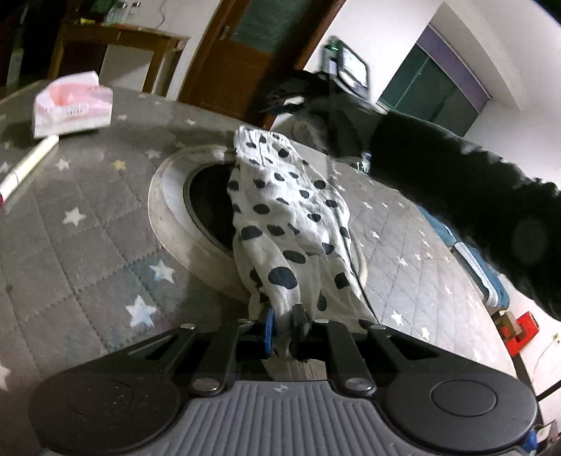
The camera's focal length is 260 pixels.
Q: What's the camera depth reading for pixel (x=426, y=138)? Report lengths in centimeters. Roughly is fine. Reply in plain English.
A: Pixel (x=426, y=138) lies at roughly 25 centimetres from the camera.
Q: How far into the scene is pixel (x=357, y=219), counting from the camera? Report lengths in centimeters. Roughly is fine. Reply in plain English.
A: Pixel (x=357, y=219) appears at a camera distance of 46 centimetres.
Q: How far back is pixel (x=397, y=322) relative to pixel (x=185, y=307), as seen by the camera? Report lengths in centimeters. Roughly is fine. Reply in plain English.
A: Behind pixel (x=185, y=307), at a greater camera distance, sits pixel (x=397, y=322), by 11 centimetres.
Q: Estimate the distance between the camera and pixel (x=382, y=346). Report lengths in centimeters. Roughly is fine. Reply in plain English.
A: The camera's distance to pixel (x=382, y=346) comes out to 8 centimetres.
